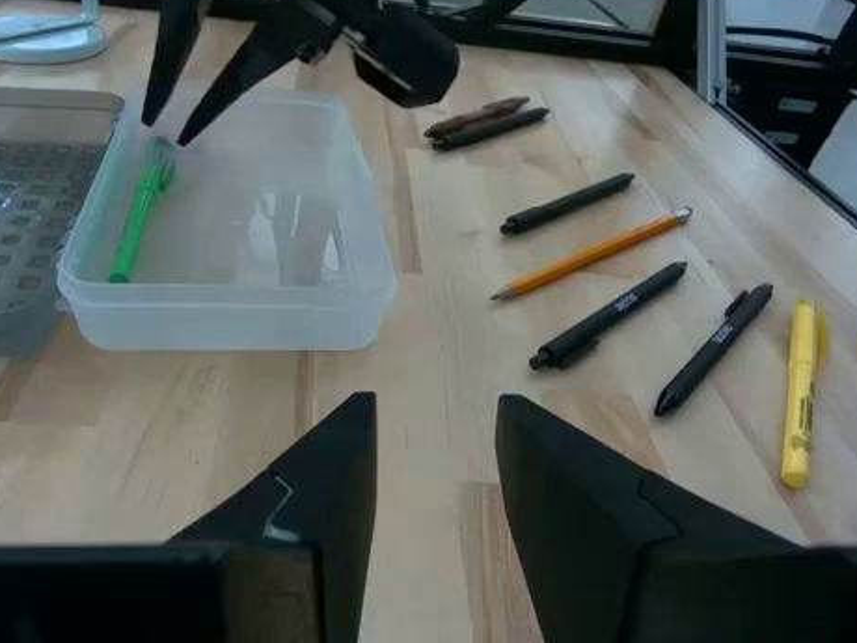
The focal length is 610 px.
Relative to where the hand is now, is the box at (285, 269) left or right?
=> left
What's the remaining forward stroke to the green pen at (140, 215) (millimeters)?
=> 223
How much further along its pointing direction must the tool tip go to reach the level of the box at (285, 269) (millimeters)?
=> 211
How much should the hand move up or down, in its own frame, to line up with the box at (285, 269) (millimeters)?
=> down 32
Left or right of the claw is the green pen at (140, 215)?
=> left
